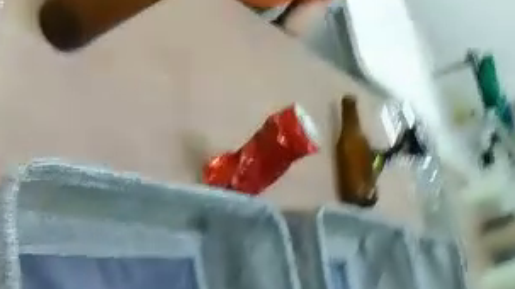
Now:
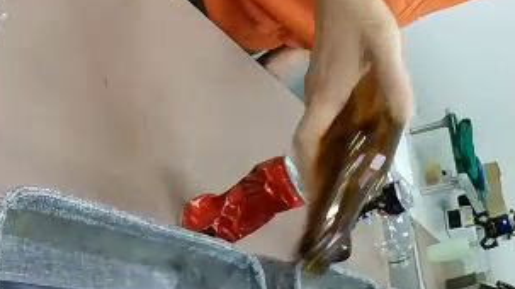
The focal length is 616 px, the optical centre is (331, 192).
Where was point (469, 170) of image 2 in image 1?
[496, 108]
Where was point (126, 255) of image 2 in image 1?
[148, 219]
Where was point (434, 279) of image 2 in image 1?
[470, 220]
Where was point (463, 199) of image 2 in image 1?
[494, 137]
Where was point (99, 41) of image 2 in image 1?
hidden
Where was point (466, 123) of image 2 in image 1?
[488, 61]
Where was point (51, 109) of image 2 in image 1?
[59, 87]
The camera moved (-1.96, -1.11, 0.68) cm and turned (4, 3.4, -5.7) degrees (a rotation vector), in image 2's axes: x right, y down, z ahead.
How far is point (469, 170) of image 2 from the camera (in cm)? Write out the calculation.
Match in image 1: (496, 108)
Lens distortion: small
With the camera's turn undone = (496, 108) rotated by (-4, -3.4, 5.7) degrees = (462, 167)
Parallax in x = 462 − 469 = -7 px, too small to triangulate
Depth ≈ 229.5 cm
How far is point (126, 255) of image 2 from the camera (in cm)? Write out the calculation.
Match in image 1: (148, 219)
Lens distortion: too large to triangulate
Depth ≈ 45.1 cm
